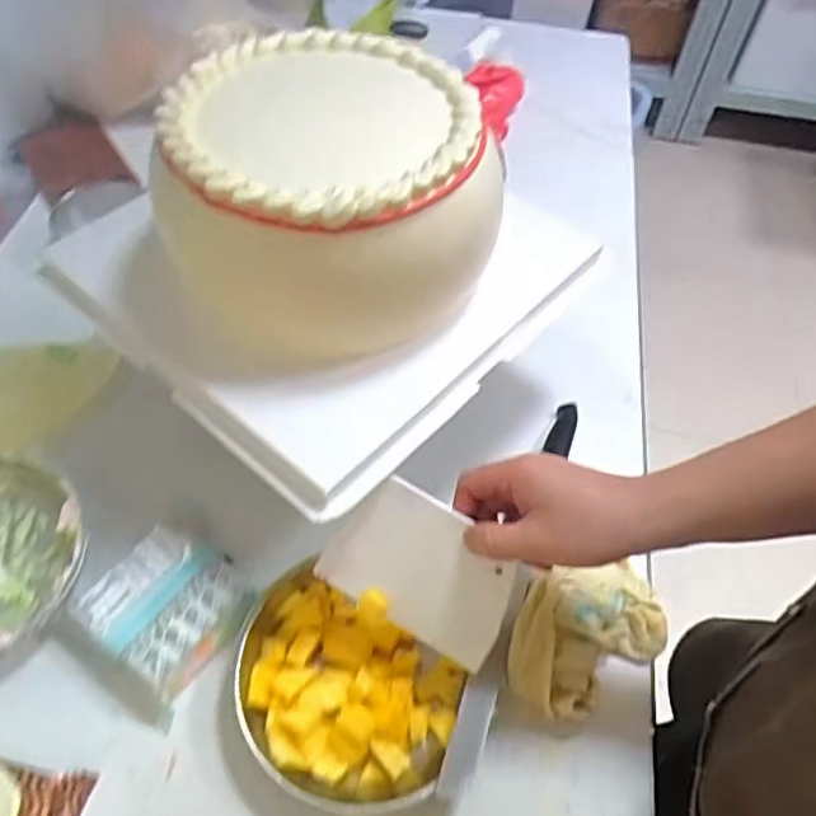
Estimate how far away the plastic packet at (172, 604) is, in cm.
54.7
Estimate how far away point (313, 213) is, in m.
0.47
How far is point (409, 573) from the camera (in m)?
0.49
